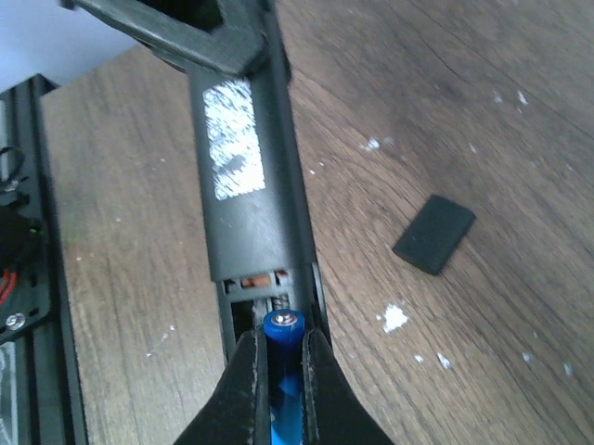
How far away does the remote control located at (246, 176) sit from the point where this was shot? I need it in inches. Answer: Maybe 5 in.
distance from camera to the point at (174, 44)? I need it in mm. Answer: Somewhere near 126 mm.
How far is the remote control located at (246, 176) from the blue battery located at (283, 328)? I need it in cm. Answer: ~5 cm
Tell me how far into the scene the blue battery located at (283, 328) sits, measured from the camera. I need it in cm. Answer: Roughly 9 cm.
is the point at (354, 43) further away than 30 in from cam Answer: nope
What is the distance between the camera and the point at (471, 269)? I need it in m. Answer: The camera is 0.27 m from the point at (471, 269).
